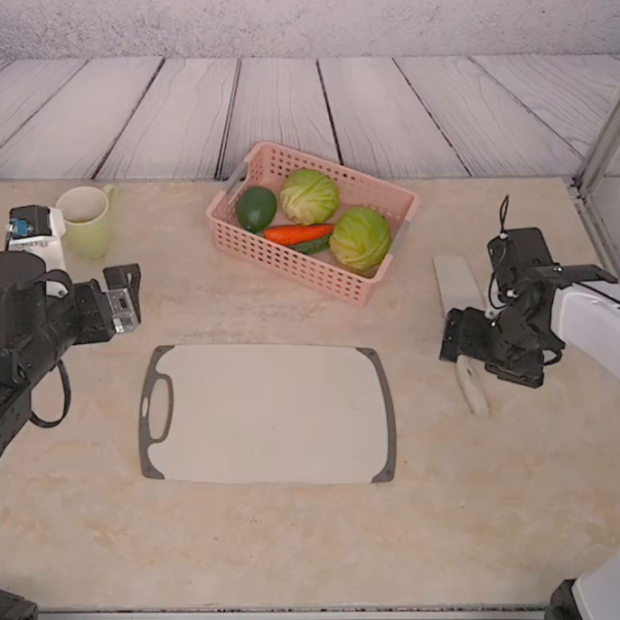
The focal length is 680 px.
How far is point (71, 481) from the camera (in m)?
0.890
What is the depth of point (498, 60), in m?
1.083
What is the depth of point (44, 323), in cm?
58.9
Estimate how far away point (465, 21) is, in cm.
103.4
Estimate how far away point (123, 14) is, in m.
1.022
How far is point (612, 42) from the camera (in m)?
1.057
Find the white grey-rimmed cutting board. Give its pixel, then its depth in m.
(284, 413), 0.952 m
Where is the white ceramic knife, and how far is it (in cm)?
(458, 290), 108.2 cm
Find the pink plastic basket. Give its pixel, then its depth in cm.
(264, 165), 121.6 cm
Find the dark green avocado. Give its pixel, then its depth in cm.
(255, 210), 114.9 cm
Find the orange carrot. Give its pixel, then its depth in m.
(283, 236), 1.128 m
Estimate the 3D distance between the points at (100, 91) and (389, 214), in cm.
52.2
